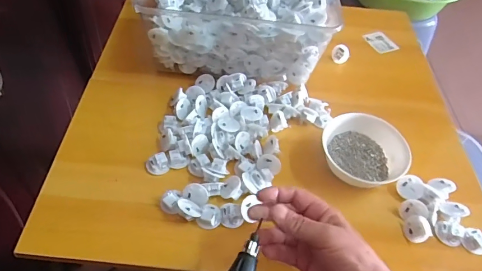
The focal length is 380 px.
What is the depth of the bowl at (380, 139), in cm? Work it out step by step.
Opposite edges: (323, 150), (410, 150)
True span ≈ 12.5 cm
Span in the image = 410 - 323 = 87 px
Distance from the camera = focal length × true span / span in the image = 380 × 12.5 / 87 = 54.6 cm
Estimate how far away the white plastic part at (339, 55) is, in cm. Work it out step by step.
Opposite edges: (340, 44), (340, 64)
True span ≈ 3.9 cm
Span in the image = 64 - 44 = 20 px
Distance from the camera = focal length × true span / span in the image = 380 × 3.9 / 20 = 74.1 cm
